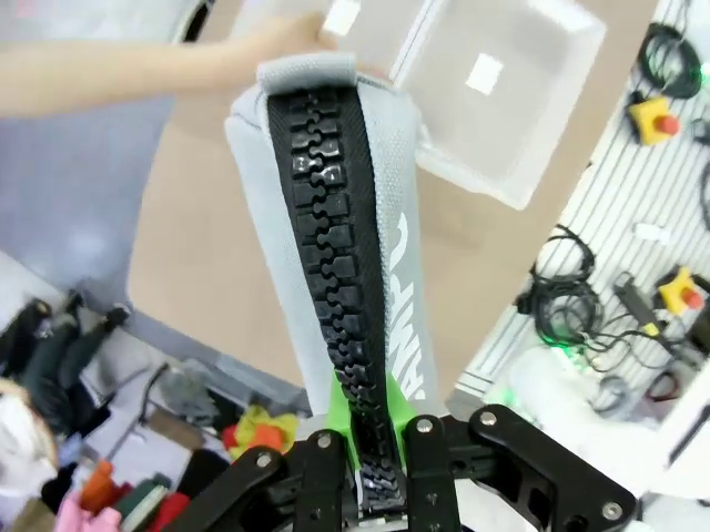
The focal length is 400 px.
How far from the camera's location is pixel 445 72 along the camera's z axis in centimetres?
48.7

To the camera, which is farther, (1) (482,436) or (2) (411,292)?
(2) (411,292)

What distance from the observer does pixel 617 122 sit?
54.2cm

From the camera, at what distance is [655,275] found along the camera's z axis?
637 mm

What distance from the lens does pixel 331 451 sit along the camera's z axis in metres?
0.105

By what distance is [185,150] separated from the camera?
0.523 metres

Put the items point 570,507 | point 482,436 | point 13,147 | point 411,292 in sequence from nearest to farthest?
1. point 570,507
2. point 482,436
3. point 411,292
4. point 13,147

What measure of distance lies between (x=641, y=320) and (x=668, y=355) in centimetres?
16.6

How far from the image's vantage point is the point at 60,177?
1253 millimetres

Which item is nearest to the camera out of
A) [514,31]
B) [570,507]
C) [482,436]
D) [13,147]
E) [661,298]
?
[570,507]

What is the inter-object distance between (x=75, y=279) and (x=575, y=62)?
1741 mm

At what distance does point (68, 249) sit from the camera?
4.417ft

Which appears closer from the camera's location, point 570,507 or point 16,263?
point 570,507

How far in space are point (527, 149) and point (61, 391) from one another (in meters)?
1.415

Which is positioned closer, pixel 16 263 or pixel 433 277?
pixel 433 277

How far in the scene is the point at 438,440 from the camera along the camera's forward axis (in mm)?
102

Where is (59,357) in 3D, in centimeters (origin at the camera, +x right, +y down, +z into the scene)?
(-95.8, 27.4, 107.5)

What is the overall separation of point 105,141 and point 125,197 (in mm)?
226

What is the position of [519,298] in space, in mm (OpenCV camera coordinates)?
(295, 41, 649)

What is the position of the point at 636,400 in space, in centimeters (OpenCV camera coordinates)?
(62.4, 27.3, 68.4)

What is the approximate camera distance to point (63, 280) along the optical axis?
1392mm

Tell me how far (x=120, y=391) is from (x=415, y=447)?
1.700 m

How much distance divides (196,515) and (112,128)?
1488 millimetres
